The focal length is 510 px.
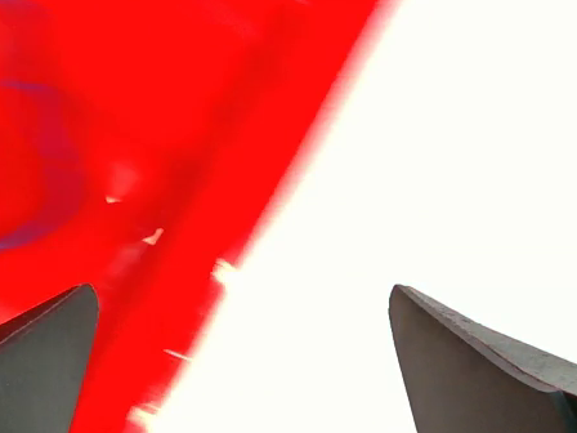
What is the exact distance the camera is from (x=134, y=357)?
0.767 feet

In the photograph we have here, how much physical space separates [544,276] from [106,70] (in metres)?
0.366

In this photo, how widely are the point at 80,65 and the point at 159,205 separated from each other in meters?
0.086

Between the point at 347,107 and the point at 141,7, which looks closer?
the point at 141,7

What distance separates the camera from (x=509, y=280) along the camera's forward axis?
40.3 cm

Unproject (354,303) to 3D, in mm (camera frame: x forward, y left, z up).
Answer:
(348, -44, -61)

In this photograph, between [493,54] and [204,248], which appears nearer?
[204,248]

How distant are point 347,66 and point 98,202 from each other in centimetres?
14.9

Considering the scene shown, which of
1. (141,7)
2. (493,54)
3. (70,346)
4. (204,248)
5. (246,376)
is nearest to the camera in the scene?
(70,346)

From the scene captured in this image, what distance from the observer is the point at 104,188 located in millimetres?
265

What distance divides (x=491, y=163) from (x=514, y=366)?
324 mm

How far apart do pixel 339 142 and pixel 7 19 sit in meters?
0.204

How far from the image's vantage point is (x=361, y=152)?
33.9 cm

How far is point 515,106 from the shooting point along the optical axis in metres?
0.387

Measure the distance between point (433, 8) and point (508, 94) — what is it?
0.289ft

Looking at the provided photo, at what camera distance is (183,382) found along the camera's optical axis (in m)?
0.305

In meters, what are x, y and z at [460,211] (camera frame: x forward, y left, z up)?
(0.376, -0.124, 0.003)

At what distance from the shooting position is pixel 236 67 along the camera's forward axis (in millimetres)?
286

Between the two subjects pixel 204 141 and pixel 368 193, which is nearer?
pixel 204 141

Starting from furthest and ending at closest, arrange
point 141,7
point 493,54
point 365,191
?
point 493,54
point 365,191
point 141,7

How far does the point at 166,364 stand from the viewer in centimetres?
22.2

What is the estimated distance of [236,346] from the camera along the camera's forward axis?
1.039 feet

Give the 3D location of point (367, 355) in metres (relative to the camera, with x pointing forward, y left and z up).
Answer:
(0.357, -0.055, -0.100)
